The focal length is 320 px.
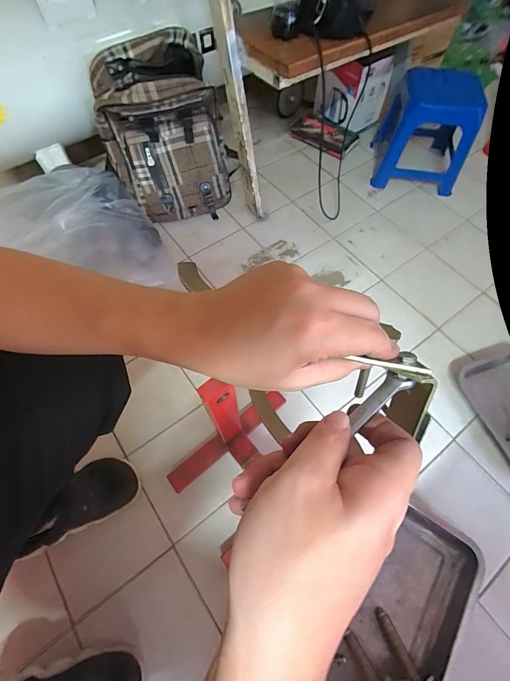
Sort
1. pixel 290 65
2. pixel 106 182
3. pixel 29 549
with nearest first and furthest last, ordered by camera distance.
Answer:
pixel 29 549 → pixel 290 65 → pixel 106 182

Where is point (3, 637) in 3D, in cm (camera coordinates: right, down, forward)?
(-42.6, 50.4, 53.6)

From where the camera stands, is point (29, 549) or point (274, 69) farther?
point (274, 69)

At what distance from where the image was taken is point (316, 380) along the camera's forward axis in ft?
0.655

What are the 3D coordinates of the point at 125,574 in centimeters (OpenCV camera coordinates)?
(-24.0, 43.3, 58.4)

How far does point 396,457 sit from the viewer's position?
6.10 inches

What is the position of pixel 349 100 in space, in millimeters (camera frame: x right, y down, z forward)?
(310, -784, 1033)

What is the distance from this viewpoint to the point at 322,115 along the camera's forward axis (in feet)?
3.660

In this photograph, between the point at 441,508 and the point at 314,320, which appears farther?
the point at 441,508

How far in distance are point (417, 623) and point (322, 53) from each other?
1.064 m

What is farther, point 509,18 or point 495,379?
point 509,18

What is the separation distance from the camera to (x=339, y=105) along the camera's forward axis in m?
1.062

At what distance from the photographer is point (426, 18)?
0.701 meters

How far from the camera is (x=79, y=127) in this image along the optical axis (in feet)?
2.706

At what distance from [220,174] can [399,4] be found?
23.74 inches

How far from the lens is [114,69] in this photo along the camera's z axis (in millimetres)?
708

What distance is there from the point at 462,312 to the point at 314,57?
66.8 cm

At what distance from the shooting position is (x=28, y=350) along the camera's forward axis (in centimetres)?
25.2

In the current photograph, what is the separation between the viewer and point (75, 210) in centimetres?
74.5

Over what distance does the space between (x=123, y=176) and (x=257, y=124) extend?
590 millimetres

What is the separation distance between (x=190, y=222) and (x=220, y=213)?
0.099m

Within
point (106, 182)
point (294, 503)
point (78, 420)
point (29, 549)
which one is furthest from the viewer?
point (106, 182)

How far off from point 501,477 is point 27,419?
2.724 feet
